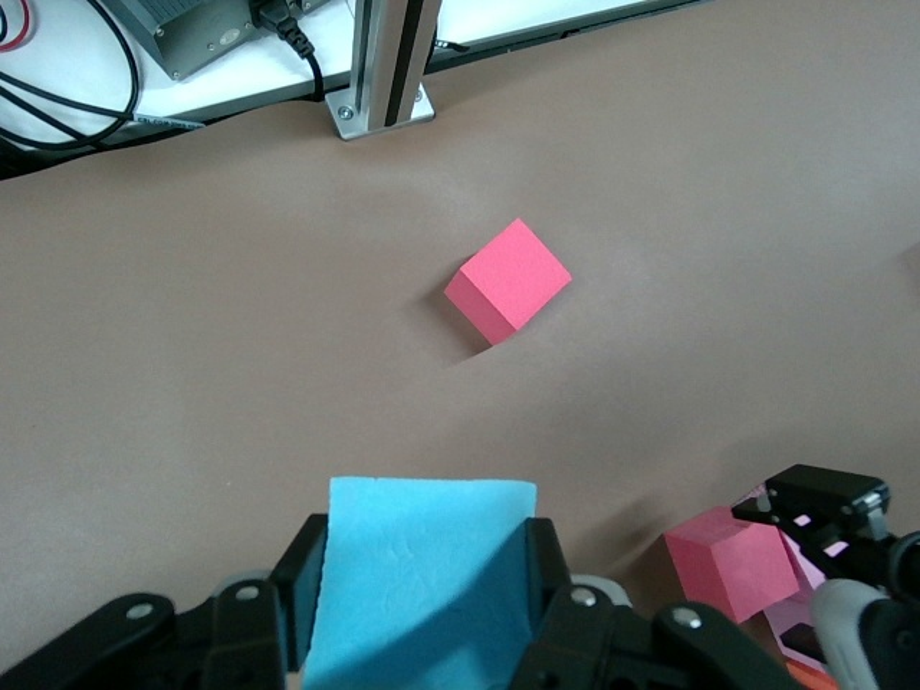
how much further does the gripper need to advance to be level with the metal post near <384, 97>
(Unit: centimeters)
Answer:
Approximately 25.9 cm
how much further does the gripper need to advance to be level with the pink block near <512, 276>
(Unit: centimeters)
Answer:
Approximately 23.8 cm
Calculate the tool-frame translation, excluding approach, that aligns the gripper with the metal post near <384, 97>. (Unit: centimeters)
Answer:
4.8 cm left; 22.5 cm up
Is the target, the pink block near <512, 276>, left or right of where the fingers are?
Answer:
Right
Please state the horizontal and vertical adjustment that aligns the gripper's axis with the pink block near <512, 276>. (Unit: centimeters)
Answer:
4.4 cm right; 9.4 cm up
